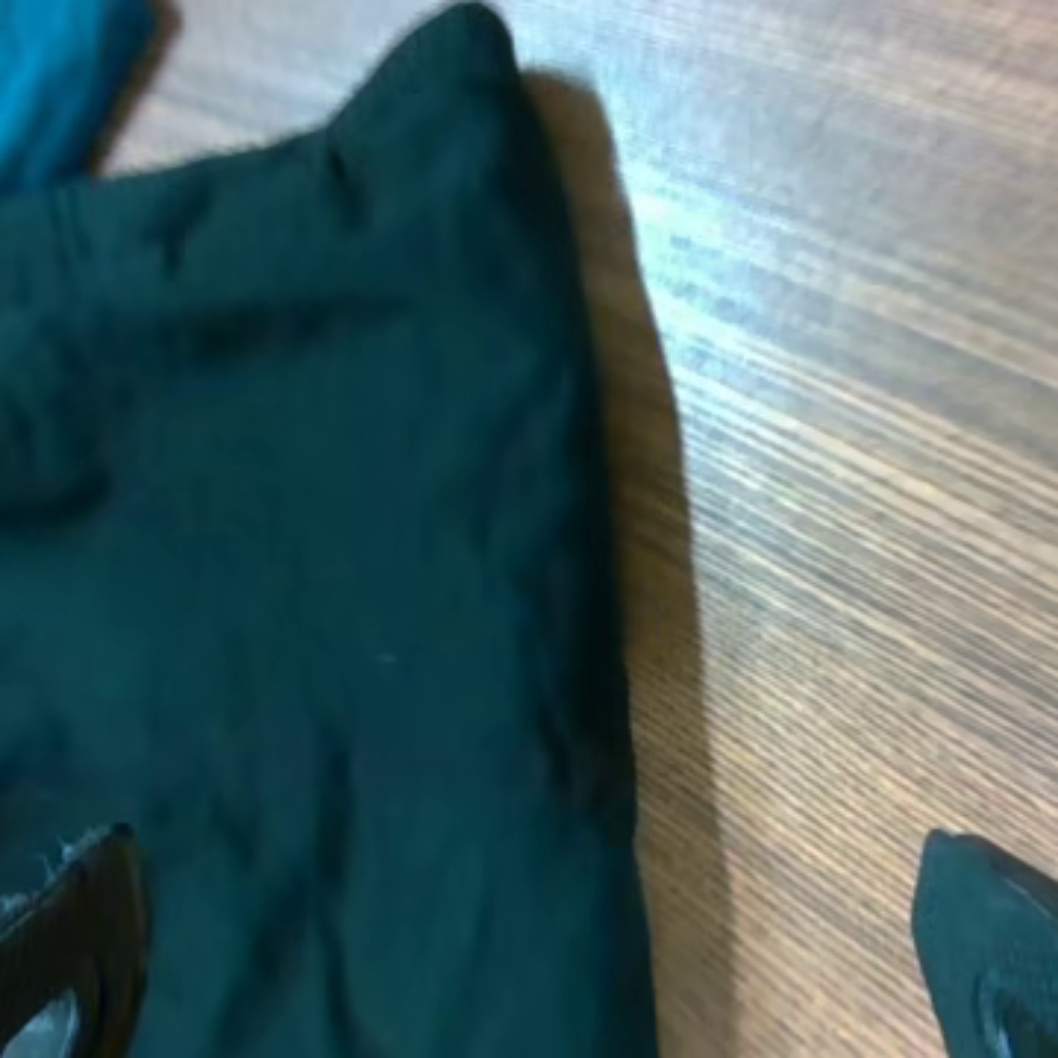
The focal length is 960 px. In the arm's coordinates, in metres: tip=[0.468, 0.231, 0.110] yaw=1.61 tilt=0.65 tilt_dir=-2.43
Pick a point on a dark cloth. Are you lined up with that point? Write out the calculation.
Dark cloth: at (198, 606)
Spot straight below the gripper: (790, 726)
Gap right in the image ≈ -0.140 m
Gap up in the image ≈ 0.023 m
Image right, in the arm's axes = (cos(yaw), sin(yaw)) = (cos(1.61), sin(1.61)) = (-0.039, 0.999)
Image up, in the arm's axes = (-sin(yaw), cos(yaw)) = (-0.999, -0.039)
Move = gap right × image right + gap up × image up = -0.140 × (-0.039, 0.999) + 0.023 × (-0.999, -0.039) = (-0.018, -0.141) m
Goal = tip + move = (0.468, 0.231) + (-0.018, -0.141) = (0.450, 0.090) m
Distance to move = √((-0.018)² + (-0.141)²) = 0.142 m
Lined up (within 0.02 m)? 0.142 ≥ 0.02, so no
